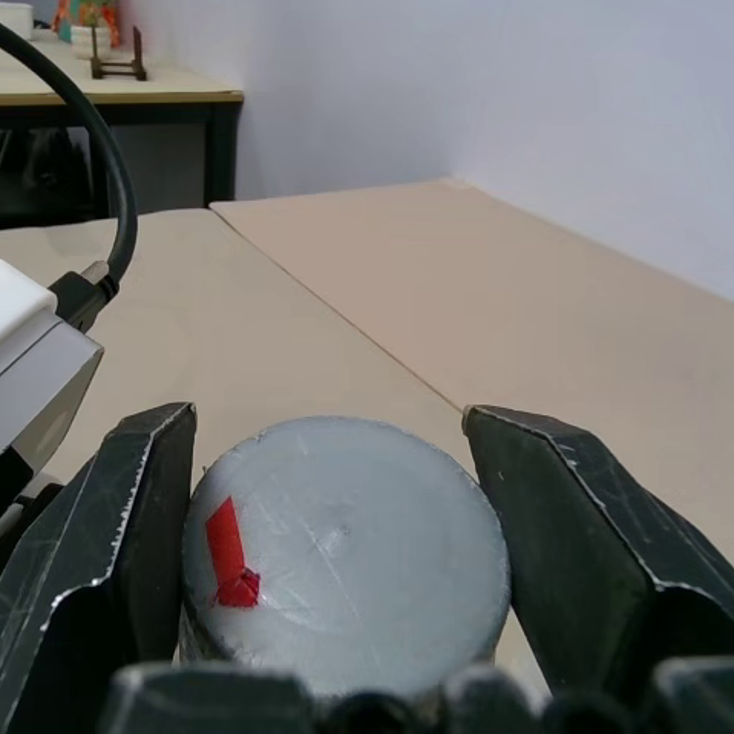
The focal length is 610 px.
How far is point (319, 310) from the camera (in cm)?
51.3
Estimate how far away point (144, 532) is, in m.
0.066
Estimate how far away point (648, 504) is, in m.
0.066
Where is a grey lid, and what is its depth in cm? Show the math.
Pixel: (371, 538)
Endpoints: (184, 553), (506, 559)
Size in the image = √((506 − 184)² + (559 − 553)²) = 322 px
Physical size ≈ 4.2 cm
Distance = focal length × physical size ÷ size in the image = 610 × 4.2 ÷ 322 = 8.0 cm
